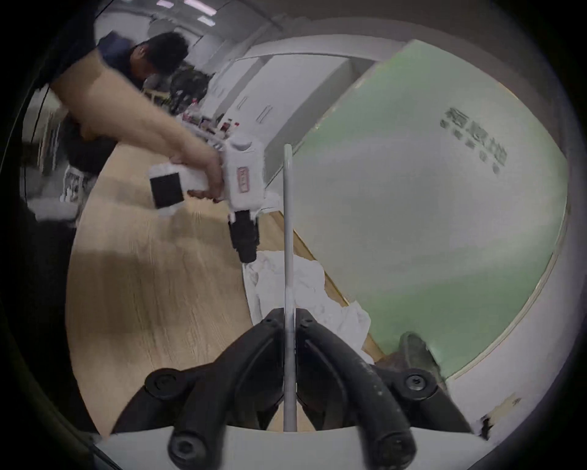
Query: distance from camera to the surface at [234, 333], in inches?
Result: It's roughly 9.6 in from the lens.
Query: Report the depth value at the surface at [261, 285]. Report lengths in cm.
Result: About 34.9 cm from the camera.
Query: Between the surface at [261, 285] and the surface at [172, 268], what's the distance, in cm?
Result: They're about 18.0 cm apart.
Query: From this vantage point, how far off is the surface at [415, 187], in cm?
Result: Maybe 48.2 cm.
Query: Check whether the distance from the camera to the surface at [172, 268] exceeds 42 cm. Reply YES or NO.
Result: NO.
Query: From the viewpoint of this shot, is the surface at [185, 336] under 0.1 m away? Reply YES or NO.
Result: NO.
